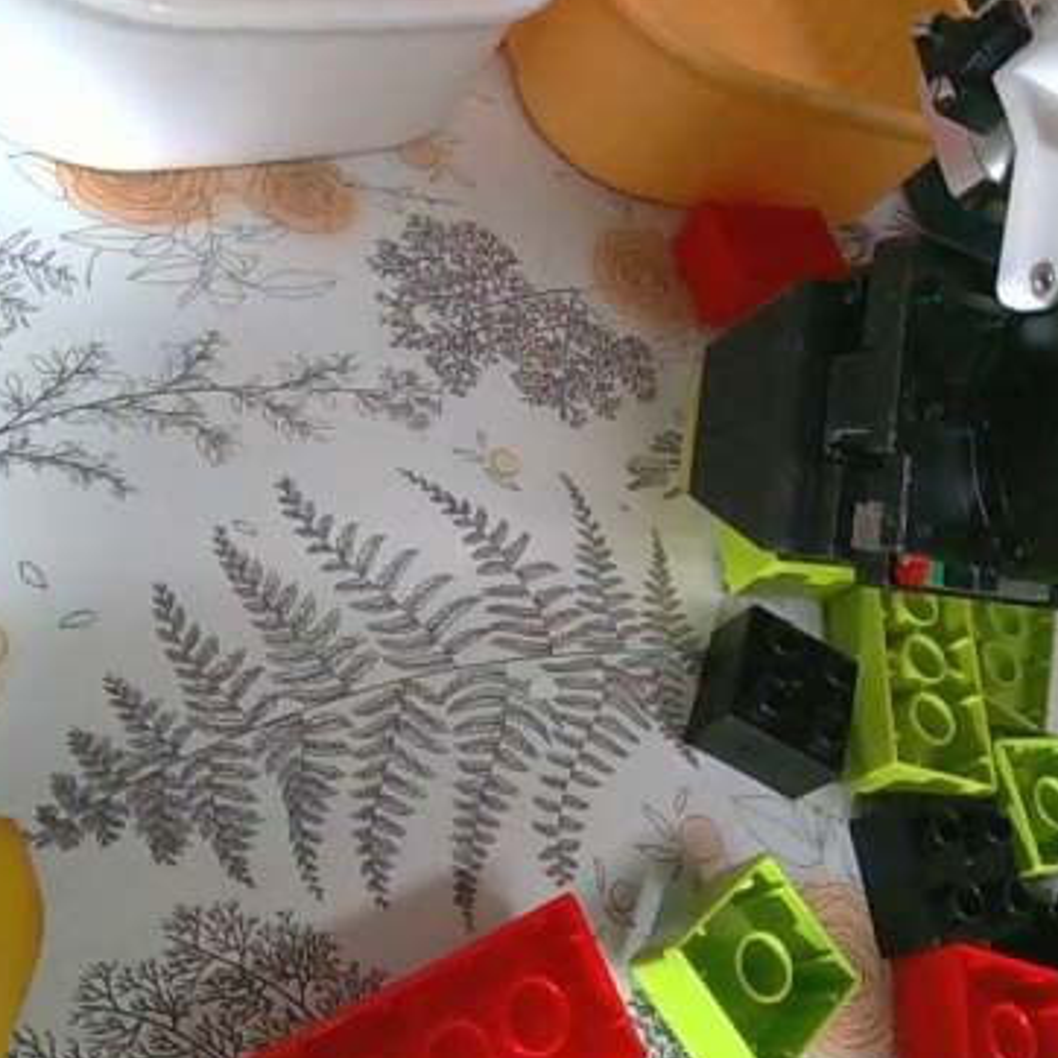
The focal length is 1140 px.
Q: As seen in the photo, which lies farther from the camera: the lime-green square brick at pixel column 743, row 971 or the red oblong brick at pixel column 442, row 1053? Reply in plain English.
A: I'd go with the lime-green square brick.
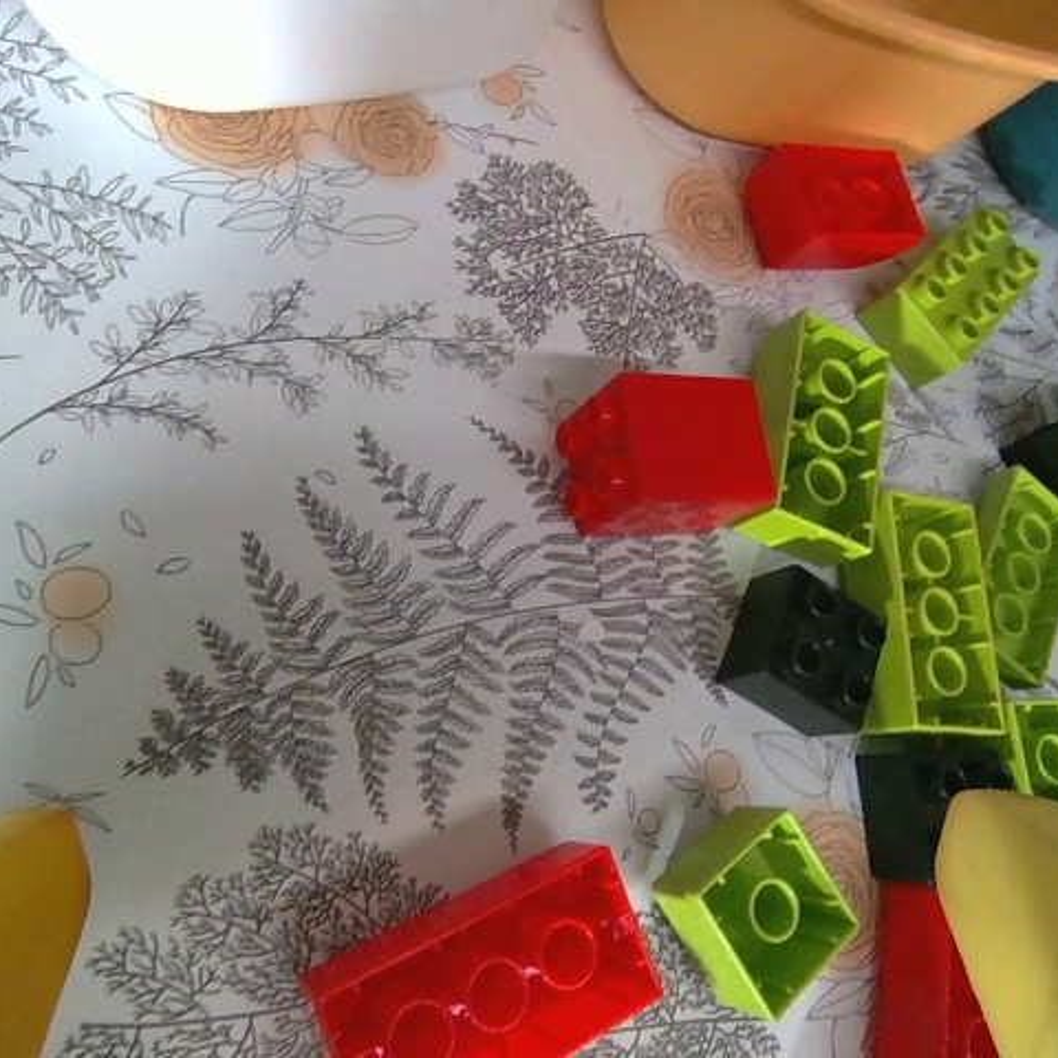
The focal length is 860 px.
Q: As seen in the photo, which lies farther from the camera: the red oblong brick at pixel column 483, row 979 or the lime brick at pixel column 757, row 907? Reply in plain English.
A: I'd go with the lime brick.
